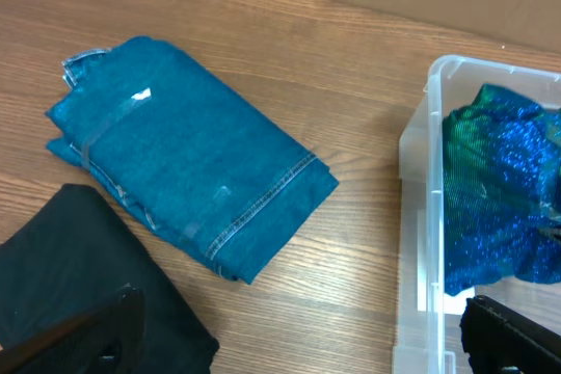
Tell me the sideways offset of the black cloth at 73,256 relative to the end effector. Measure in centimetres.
left: 23.0
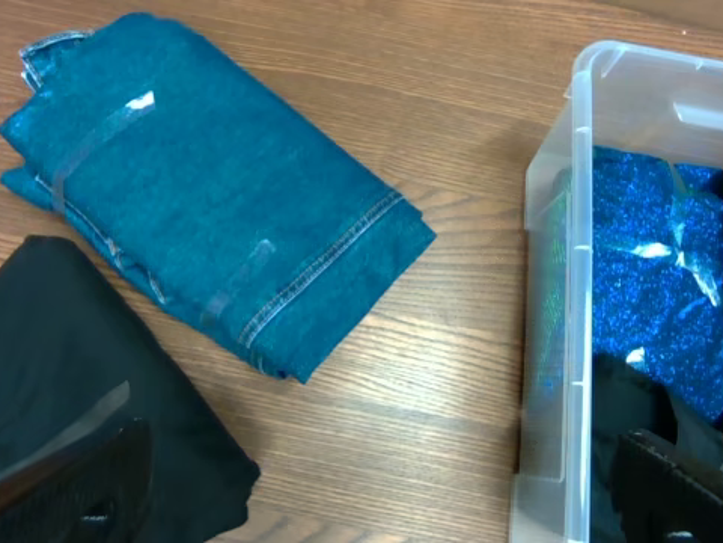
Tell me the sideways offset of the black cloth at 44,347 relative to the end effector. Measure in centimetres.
left: 22.8
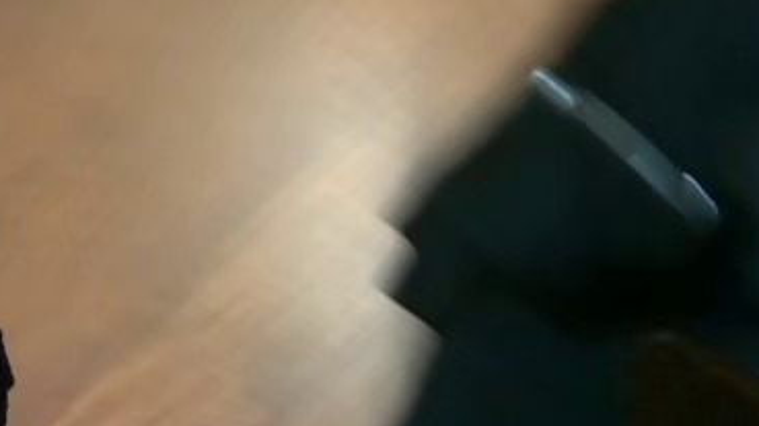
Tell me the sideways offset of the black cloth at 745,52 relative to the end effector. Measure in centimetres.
right: 19.3
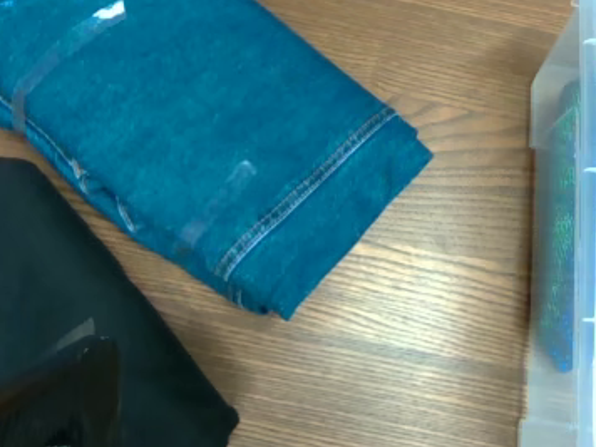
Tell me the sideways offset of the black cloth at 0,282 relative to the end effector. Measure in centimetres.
left: 23.0
